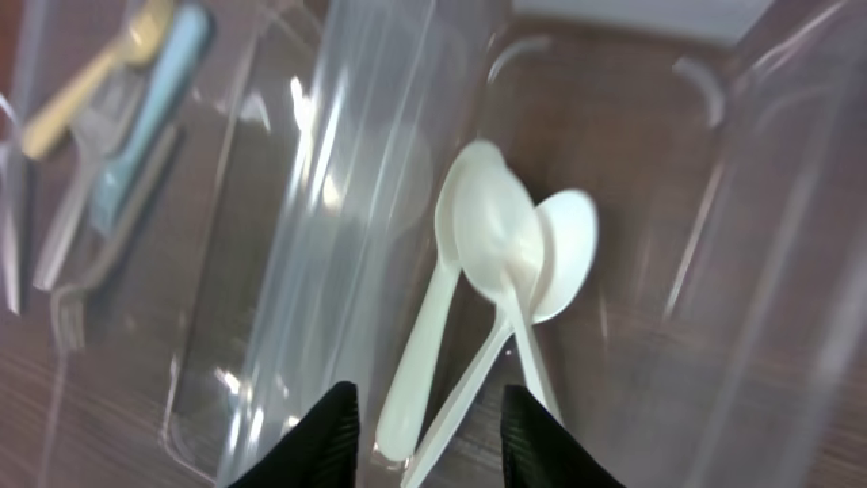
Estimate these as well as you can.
If the picture were rotated 270 degrees clockwise, would the white spoon at (566, 210) appear below or above the yellow spoon at (133, 48)?
above
For an observer opposite the camera and looking at it, does the yellow spoon at (133, 48) appear to the right of the white spoon at (566, 210)?
yes
If this photo were flipped upside down, would the white spoon at (566, 210) appear below the yellow spoon at (133, 48)?
no
